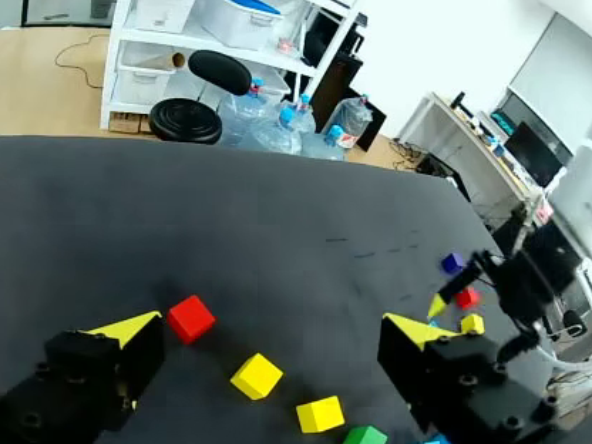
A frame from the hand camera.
Input: what is distance of pixel (505,88) to the camera
I need it in mm.
Output: 2560
Input: What depth does the camera see pixel (429,234) at? I need it in mm.
Output: 588
Input: What depth does the camera see pixel (181,226) at? I need it in mm.
Output: 327
Input: Let me know the depth of pixel (315,353). I need it in mm.
Output: 305
Input: Estimate depth: pixel (251,376). I need it in mm.
Output: 231
Input: Tell me how far into the scene pixel (151,194) sits, measured from the camera. I need it in mm.
Output: 334
Input: In this image, is pixel (308,347) over 600 millimetres away from the camera? Return a boolean.
Output: false
Input: Say how far pixel (505,88) is from pixel (308,347). I need it in mm.
Output: 3686
